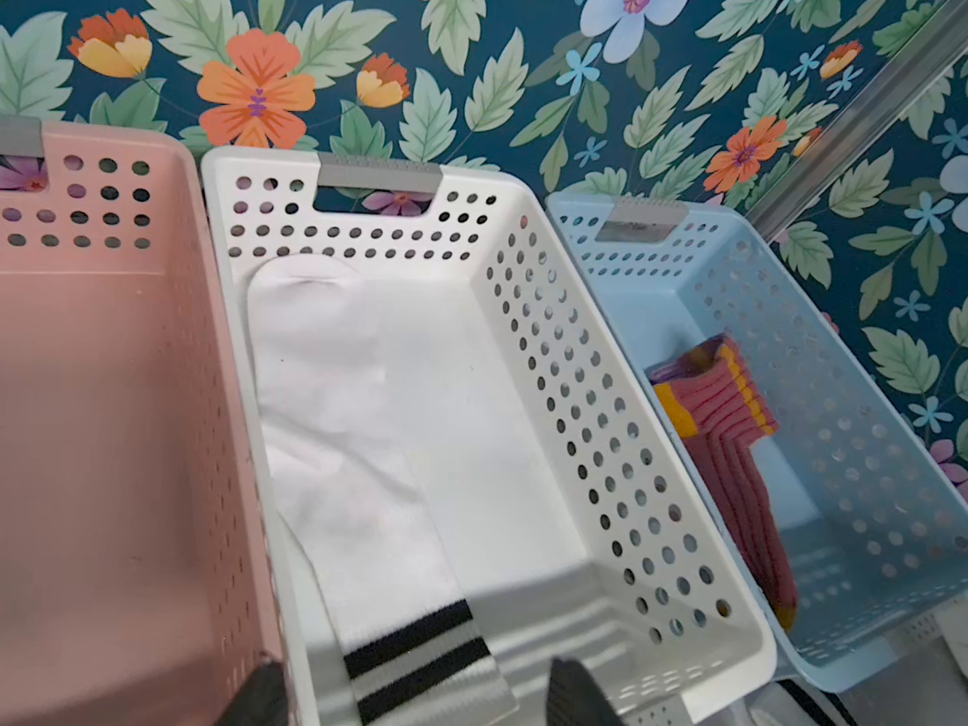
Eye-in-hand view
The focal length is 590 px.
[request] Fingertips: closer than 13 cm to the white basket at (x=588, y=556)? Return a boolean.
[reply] false
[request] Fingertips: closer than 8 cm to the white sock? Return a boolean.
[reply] false
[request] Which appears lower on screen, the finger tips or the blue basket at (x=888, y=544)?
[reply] the finger tips
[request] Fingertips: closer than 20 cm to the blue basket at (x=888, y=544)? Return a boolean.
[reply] false
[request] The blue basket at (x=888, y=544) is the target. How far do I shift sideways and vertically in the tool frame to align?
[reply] right by 31.8 cm, down by 20.4 cm
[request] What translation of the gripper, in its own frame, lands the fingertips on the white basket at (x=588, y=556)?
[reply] right by 9.5 cm, down by 16.9 cm, forward by 19.9 cm
